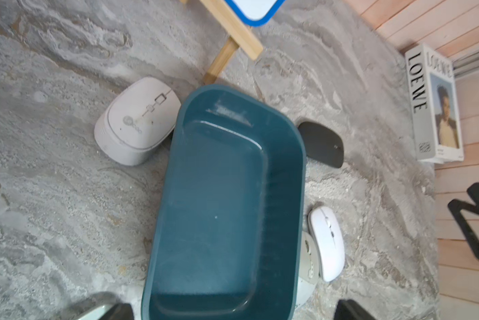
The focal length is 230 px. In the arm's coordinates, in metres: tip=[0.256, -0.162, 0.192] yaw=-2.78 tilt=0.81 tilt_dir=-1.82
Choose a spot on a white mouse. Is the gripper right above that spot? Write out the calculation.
White mouse: at (322, 220)
Where the gripper would land: (150, 253)
Error right in the image ≈ 0.249 m
Error up in the image ≈ 0.031 m
Image right, in the arm's axes = (cos(yaw), sin(yaw)) = (cos(-2.78), sin(-2.78)) = (-0.935, -0.354)
Image up, in the arm's axes = (-sin(yaw), cos(yaw)) = (0.354, -0.935)
Move = error right × image right + error up × image up = 0.249 × (-0.935, -0.354) + 0.031 × (0.354, -0.935) = (-0.222, -0.117) m
Goal = tip + move = (0.256, -0.162) + (-0.222, -0.117) = (0.034, -0.279) m
Distance to move = √((-0.222)² + (-0.117)²) = 0.251 m
Lined up (within 0.02 m)? 0.251 ≥ 0.02, so no
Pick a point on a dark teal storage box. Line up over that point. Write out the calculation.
Dark teal storage box: at (220, 284)
Where the gripper would land: (150, 253)
Error right in the image ≈ 0.083 m
Error up in the image ≈ -0.039 m
Image right, in the arm's axes = (cos(yaw), sin(yaw)) = (cos(-2.78), sin(-2.78)) = (-0.935, -0.354)
Image up, in the arm's axes = (-sin(yaw), cos(yaw)) = (0.354, -0.935)
Move = error right × image right + error up × image up = 0.083 × (-0.935, -0.354) + (-0.039) × (0.354, -0.935) = (-0.091, 0.007) m
Goal = tip + move = (0.256, -0.162) + (-0.091, 0.007) = (0.165, -0.155) m
Distance to move = √((-0.091)² + 0.007²) = 0.091 m
Lined up to begin with (within 0.02 m)? 0.091 ≥ 0.02, so no
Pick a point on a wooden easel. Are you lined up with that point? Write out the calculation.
Wooden easel: at (211, 1)
Where the gripper would land: (150, 253)
Error right in the image ≈ 0.023 m
Error up in the image ≈ 0.220 m
Image right, in the arm's axes = (cos(yaw), sin(yaw)) = (cos(-2.78), sin(-2.78)) = (-0.935, -0.354)
Image up, in the arm's axes = (-sin(yaw), cos(yaw)) = (0.354, -0.935)
Move = error right × image right + error up × image up = 0.023 × (-0.935, -0.354) + 0.220 × (0.354, -0.935) = (0.056, -0.214) m
Goal = tip + move = (0.256, -0.162) + (0.056, -0.214) = (0.312, -0.376) m
Distance to move = √(0.056² + (-0.214)²) = 0.221 m
Lined up (within 0.02 m)? 0.221 ≥ 0.02, so no
